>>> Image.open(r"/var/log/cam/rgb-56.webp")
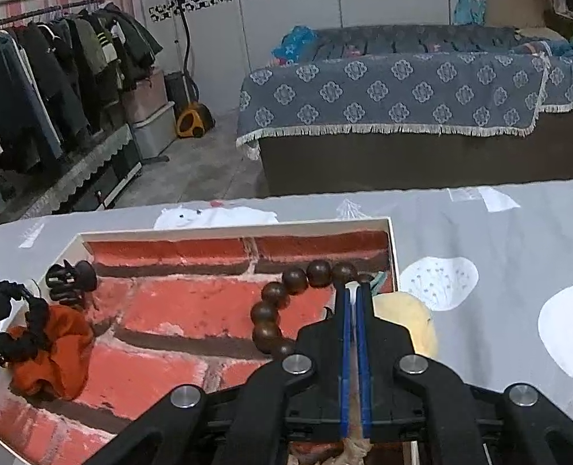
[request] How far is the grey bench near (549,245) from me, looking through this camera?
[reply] ~0.233m
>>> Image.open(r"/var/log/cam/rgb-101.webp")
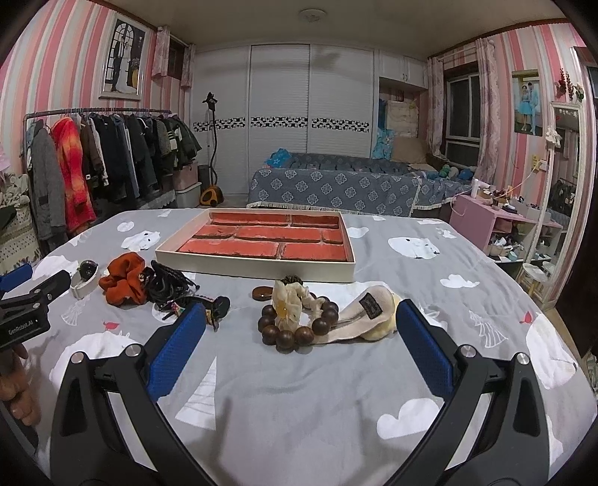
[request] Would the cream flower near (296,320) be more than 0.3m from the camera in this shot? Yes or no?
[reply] no
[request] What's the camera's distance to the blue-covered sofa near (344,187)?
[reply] ~1.611m
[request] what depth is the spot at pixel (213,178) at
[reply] ~3.264m
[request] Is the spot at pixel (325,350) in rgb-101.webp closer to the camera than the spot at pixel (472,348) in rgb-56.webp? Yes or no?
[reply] no
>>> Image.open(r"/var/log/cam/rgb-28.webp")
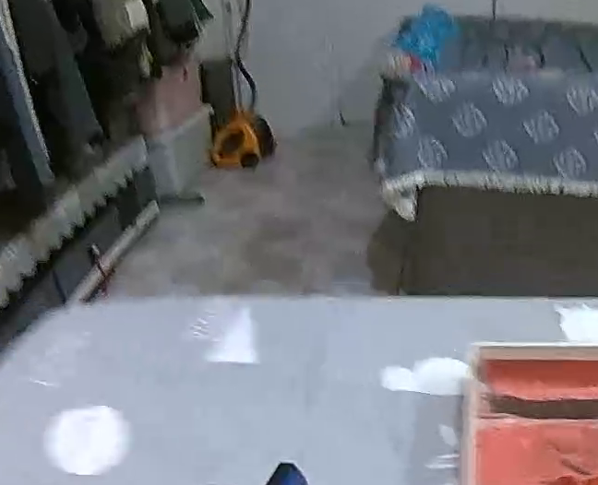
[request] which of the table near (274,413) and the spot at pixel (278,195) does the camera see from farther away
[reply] the spot at pixel (278,195)
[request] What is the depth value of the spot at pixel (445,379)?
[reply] ~0.347m
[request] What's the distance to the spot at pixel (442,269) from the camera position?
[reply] ~1.513m
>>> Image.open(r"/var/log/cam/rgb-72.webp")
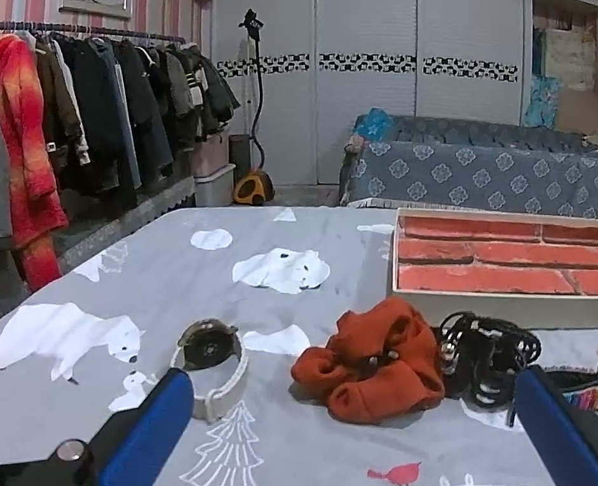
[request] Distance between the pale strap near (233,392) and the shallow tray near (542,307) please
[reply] ~0.255m
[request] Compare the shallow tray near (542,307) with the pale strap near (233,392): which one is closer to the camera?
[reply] the pale strap
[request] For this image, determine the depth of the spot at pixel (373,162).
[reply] ~1.556m
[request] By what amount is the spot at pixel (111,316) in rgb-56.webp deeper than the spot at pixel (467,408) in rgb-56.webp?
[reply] ~0.223m
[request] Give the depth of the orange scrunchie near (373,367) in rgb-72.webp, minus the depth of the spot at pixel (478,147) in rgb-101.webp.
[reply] -1.844m
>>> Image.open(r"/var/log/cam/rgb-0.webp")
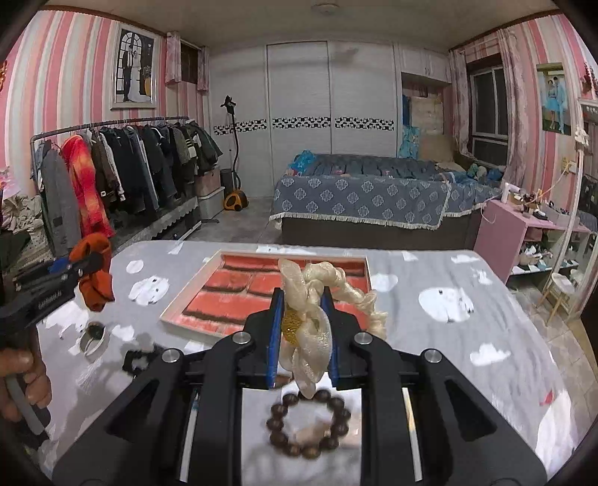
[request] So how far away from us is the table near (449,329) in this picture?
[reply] ~0.286m
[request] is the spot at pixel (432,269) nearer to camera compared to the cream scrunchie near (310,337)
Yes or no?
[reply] no
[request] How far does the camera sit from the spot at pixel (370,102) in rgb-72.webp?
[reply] ~3.345m
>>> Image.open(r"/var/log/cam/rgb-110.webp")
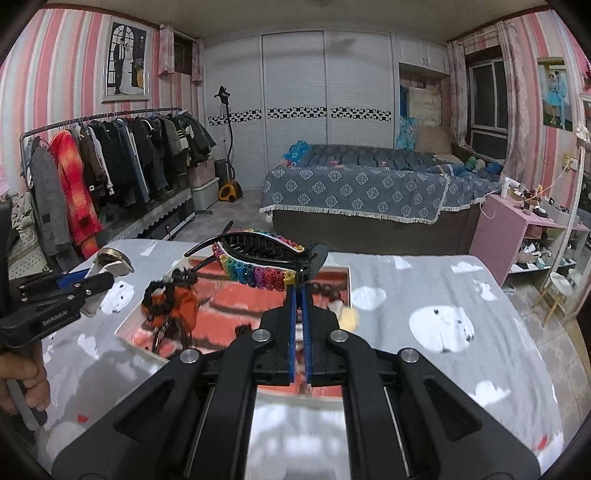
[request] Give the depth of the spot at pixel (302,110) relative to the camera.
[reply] ~2.975m
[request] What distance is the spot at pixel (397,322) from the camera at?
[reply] ~0.292m
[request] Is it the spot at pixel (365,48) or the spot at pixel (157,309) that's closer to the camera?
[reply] the spot at pixel (157,309)
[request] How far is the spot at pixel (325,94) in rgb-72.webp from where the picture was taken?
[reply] ~3.395m
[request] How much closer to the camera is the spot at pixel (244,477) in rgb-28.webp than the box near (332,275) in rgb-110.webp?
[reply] 0.092m
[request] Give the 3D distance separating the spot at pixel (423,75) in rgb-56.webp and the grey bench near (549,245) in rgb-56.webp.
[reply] ~1.150m
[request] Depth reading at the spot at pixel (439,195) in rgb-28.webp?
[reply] ~1.406m
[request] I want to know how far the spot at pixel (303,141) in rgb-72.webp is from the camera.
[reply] ~3.577m
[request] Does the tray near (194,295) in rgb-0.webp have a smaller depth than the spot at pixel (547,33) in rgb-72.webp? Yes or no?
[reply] yes
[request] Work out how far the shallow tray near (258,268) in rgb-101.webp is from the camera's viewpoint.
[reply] ~0.332m
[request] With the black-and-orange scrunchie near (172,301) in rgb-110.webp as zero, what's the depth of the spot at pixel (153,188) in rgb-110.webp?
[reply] ~1.377m
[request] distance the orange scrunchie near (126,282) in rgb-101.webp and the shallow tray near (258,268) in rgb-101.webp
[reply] ~0.200m
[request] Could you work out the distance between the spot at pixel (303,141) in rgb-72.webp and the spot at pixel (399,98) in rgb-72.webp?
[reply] ~0.961m
